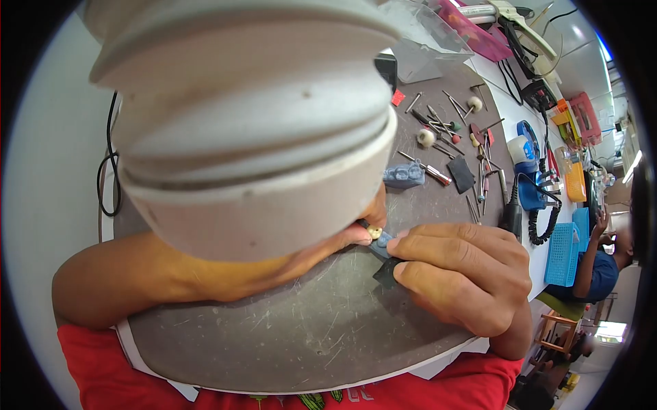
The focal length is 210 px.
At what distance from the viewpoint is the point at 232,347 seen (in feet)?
0.449

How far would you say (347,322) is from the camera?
15.6 cm

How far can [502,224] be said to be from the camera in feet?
0.612

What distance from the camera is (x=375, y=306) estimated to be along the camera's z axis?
162 millimetres

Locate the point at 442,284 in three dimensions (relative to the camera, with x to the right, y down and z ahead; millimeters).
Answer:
(55, 34, 85)

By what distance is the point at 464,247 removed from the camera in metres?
0.091

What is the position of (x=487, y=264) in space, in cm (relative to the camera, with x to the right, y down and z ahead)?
(8.5, 2.7, 8.4)

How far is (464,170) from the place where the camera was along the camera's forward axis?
186mm

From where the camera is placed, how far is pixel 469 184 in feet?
0.609

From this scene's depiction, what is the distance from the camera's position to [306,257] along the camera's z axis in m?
0.117

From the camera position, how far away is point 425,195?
17.7cm

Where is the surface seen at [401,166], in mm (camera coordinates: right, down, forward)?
(58, -36, 151)
